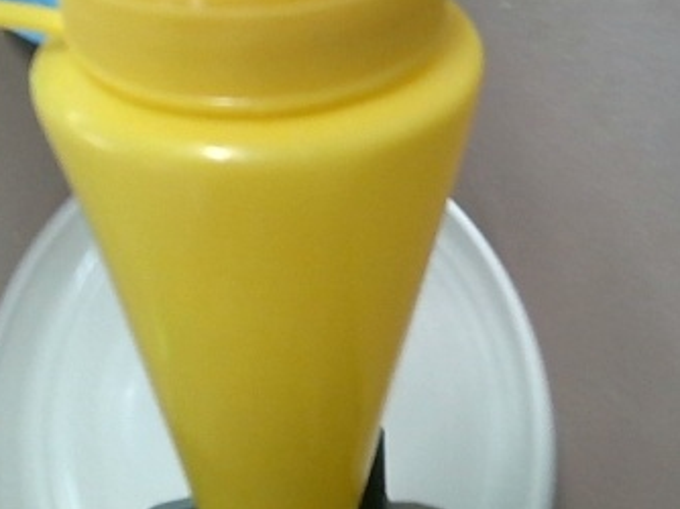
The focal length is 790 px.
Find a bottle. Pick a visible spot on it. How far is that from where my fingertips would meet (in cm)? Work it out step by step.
Where the fingertips would meet: pixel (315, 473), depth ~ 16.4 cm
Bottle: pixel (255, 86), depth ~ 7.0 cm
Ahead = object depth - fingertip depth = 7.0 - 16.4 = -9.4 cm
Right of the fingertips ~ 0.1 cm
Down from the fingertips ~ -6.9 cm
Distance = sqrt(ahead**2 + right**2 + down**2) = sqrt((-9.4)**2 + 0.1**2 + (-6.9)**2) = 11.7 cm
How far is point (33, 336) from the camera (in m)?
0.288
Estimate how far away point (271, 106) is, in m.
0.071
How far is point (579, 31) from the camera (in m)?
0.266
